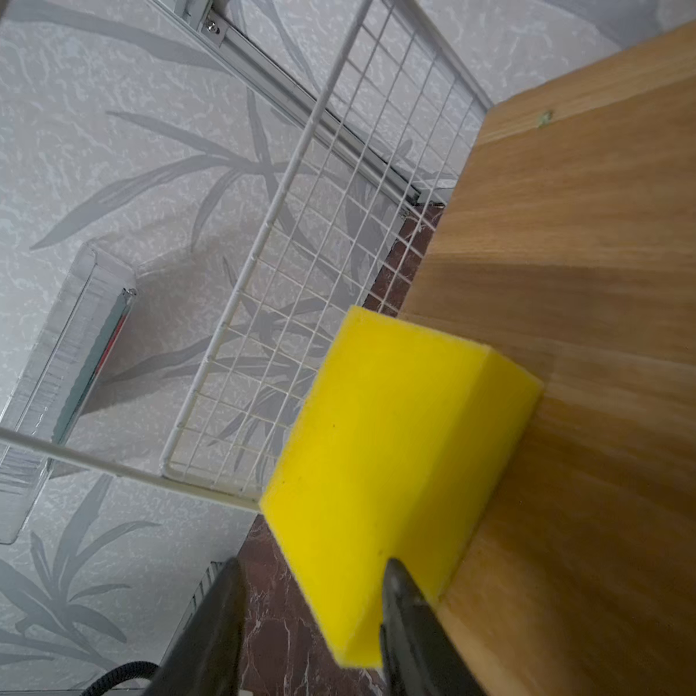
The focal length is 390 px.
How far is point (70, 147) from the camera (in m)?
0.49
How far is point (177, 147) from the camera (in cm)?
53.6
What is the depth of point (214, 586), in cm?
8.3
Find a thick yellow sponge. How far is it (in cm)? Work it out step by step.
Pixel: (420, 404)
Opposite edges: (315, 617), (452, 336)
Size in pixels = sqrt((452 - 315)^2 + (617 - 336)^2) = 313 px
Actual size ≈ 8.6 cm
Depth = focal length * actual size / size in pixels = 390 * 8.6 / 313 = 10.7 cm
